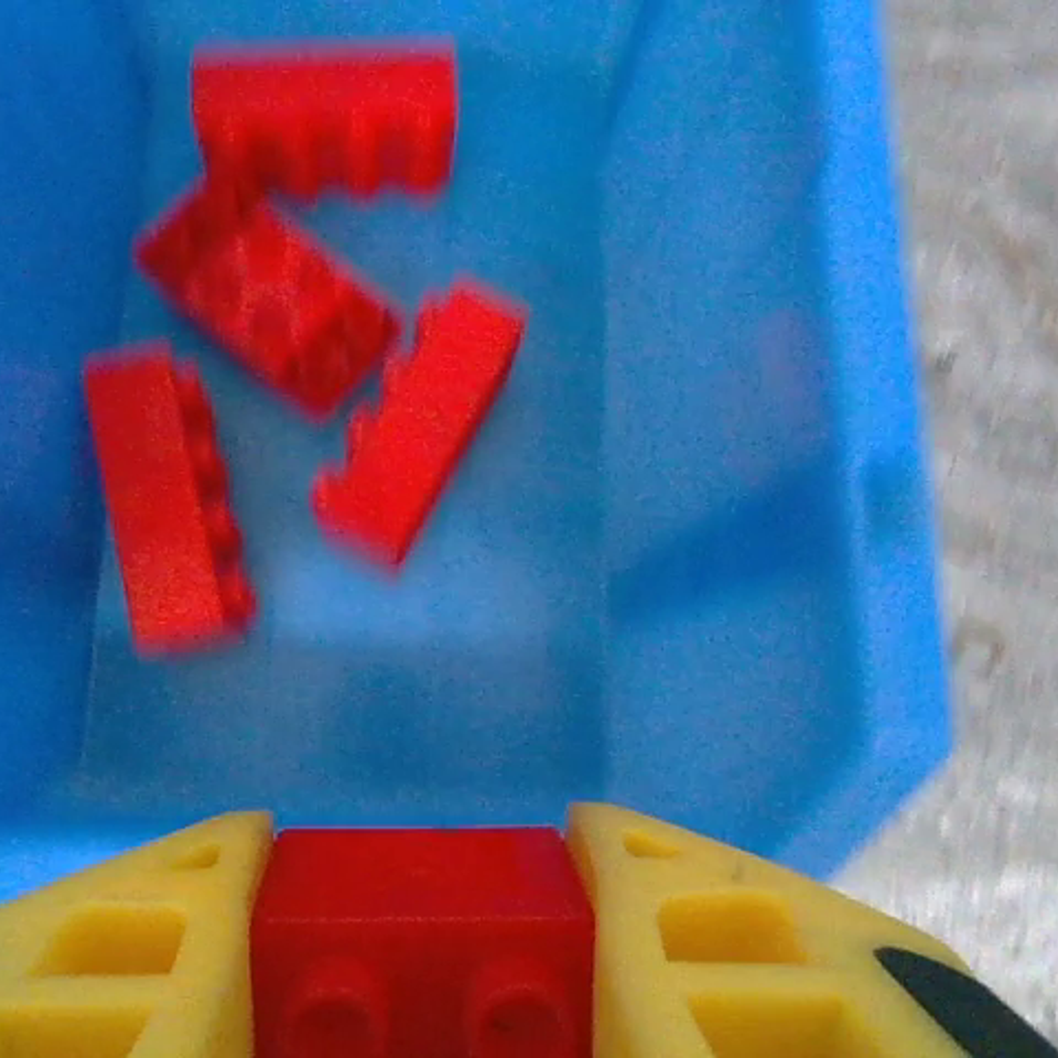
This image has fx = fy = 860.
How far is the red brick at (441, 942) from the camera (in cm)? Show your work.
Physical size ≈ 2.8 cm
Edges: (252, 942), (594, 942)
Apparent size = 594 - 252 = 342 px
Distance from the camera = focal length * physical size / apparent size = 860 * 2.8 / 342 = 7.0 cm
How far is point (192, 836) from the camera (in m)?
0.084
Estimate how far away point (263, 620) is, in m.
0.210
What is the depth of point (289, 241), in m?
0.209
